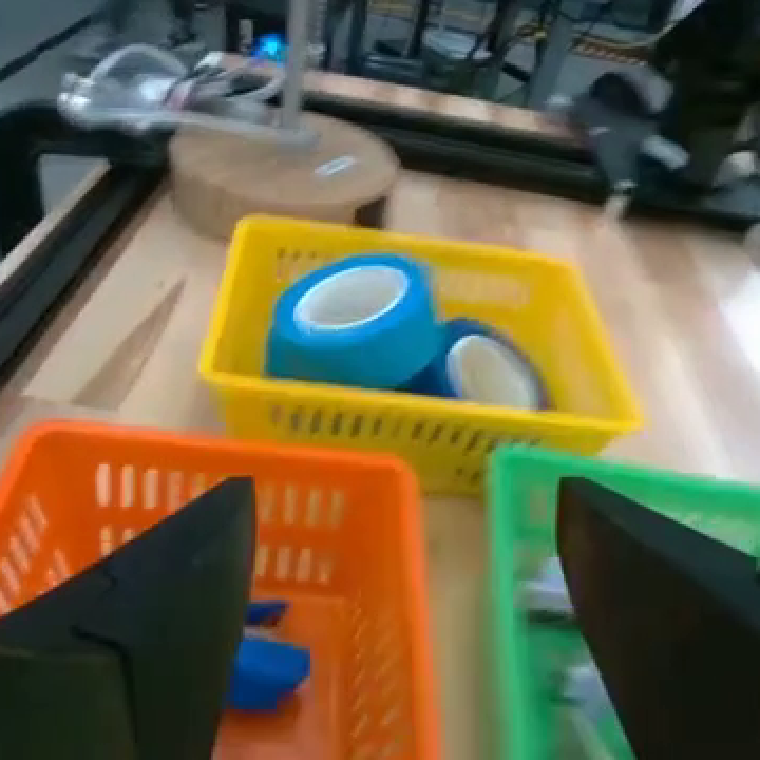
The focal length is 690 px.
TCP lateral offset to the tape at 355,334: left: 0.008 metres
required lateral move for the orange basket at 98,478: left
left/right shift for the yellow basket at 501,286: right: 0.060 metres
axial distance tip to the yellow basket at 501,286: 0.217 metres
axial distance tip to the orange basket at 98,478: 0.084 metres
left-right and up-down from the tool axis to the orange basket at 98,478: left: 0.085 metres and down: 0.039 metres
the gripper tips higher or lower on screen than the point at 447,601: higher
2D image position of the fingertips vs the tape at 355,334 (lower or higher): lower
